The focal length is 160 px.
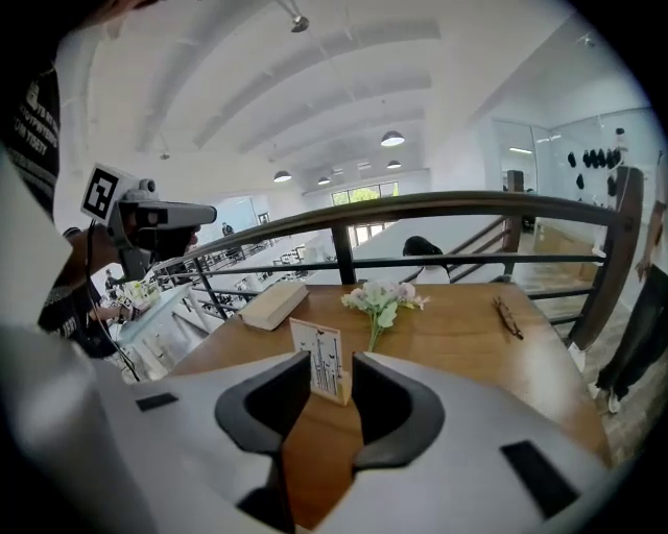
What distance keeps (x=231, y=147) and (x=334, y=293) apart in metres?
5.354

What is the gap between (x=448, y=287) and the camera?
43.1cm

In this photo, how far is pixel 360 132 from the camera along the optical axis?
3.738 meters

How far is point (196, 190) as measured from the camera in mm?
3126

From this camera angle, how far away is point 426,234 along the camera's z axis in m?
1.724

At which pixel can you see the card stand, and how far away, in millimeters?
(316, 355), 225 millimeters

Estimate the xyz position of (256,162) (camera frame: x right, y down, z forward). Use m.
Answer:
(-2.539, -3.620, 4.231)

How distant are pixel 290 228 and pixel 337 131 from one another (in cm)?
493.1

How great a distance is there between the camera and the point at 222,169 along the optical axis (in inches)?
138.45

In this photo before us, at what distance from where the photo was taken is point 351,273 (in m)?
0.650

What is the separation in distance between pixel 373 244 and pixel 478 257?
1.574 m

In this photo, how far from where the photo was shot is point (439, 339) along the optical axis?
0.283 metres

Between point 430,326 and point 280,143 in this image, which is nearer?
point 430,326

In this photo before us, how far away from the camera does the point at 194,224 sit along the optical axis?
0.162m

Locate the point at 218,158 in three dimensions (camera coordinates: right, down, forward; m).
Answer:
(-3.289, -3.283, 3.314)

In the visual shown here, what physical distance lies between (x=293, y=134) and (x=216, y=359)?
5228mm

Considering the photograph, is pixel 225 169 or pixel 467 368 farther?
pixel 225 169
